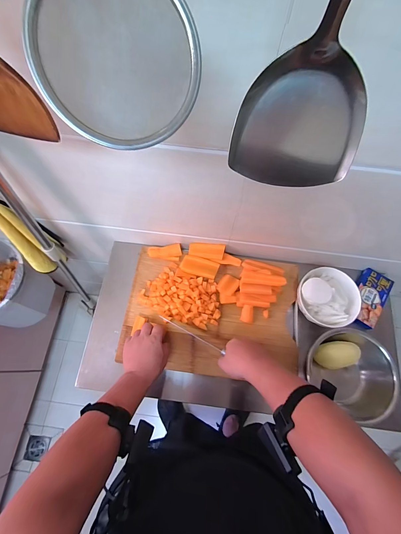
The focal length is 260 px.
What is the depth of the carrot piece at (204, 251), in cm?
72.4
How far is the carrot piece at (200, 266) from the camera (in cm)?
71.7
